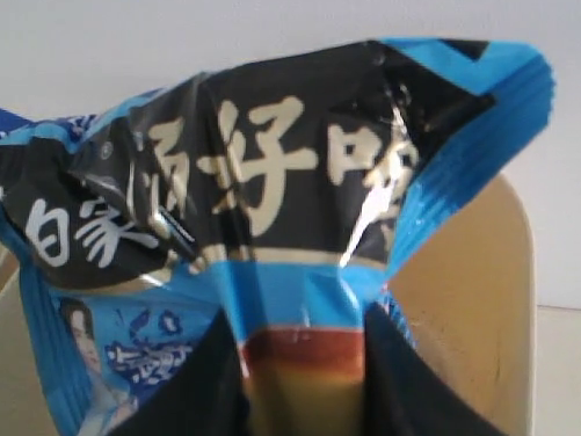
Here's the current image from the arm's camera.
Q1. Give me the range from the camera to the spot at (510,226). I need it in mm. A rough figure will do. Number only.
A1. 198

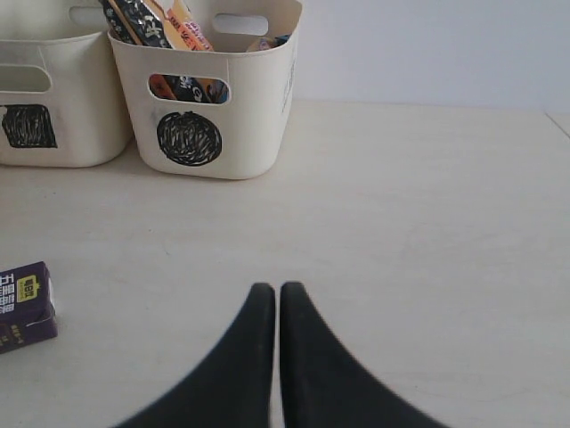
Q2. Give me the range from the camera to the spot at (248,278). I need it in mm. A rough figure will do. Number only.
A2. 366

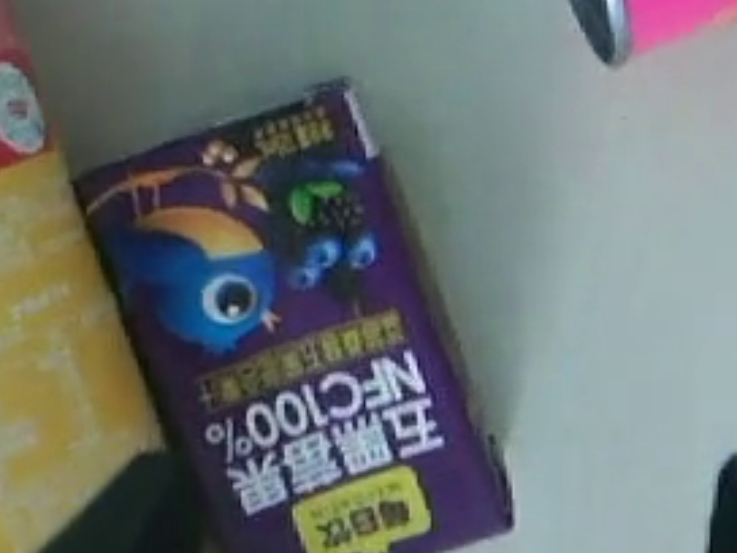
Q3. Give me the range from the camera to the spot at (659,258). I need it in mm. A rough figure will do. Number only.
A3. 260

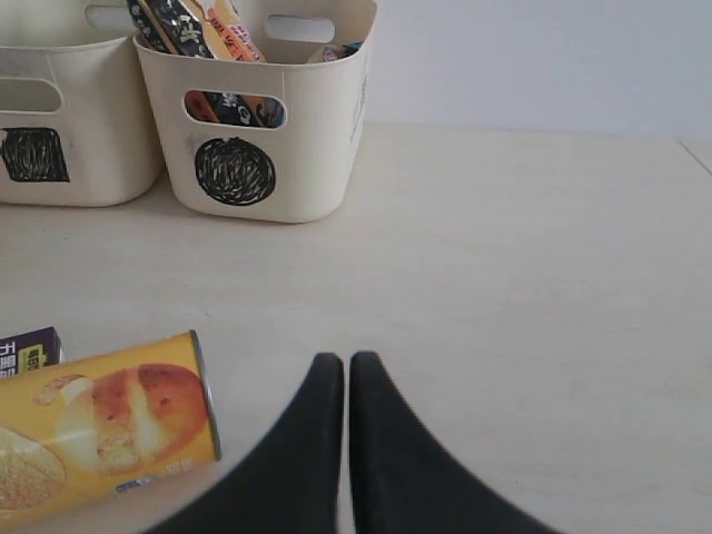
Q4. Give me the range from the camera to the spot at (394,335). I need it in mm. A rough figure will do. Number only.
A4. 377

